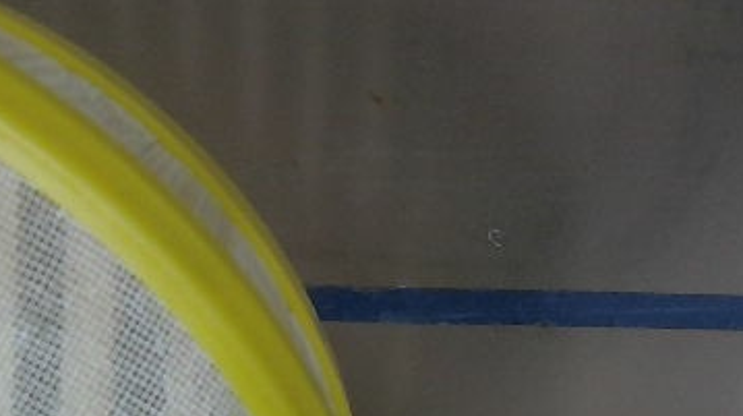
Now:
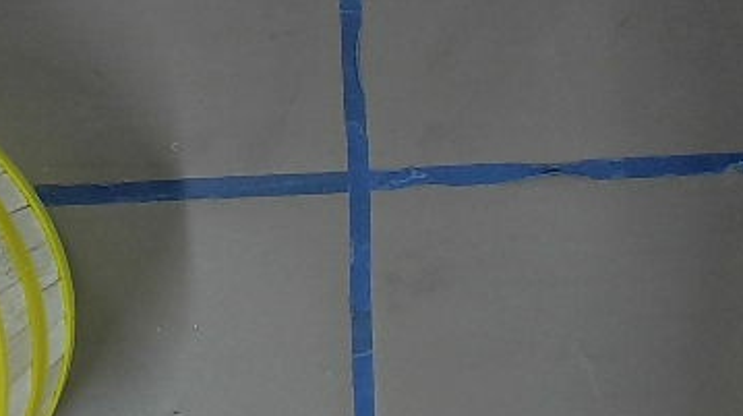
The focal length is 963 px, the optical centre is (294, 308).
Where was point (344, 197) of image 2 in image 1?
out of view
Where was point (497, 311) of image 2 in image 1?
out of view
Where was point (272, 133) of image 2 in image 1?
[659, 224]
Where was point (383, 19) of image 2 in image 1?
out of view
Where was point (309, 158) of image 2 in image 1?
[714, 270]
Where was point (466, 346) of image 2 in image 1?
out of view
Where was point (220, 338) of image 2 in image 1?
out of view
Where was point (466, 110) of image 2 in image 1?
out of view
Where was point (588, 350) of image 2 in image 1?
out of view
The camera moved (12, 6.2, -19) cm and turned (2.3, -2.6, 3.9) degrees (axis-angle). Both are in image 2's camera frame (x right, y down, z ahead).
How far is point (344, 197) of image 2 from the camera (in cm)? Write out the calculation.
Match in image 1: out of view, so can't triangulate
Estimated depth: about 45.3 cm
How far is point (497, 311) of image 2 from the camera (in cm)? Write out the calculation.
Match in image 1: out of view, so can't triangulate
Estimated depth: about 46.2 cm
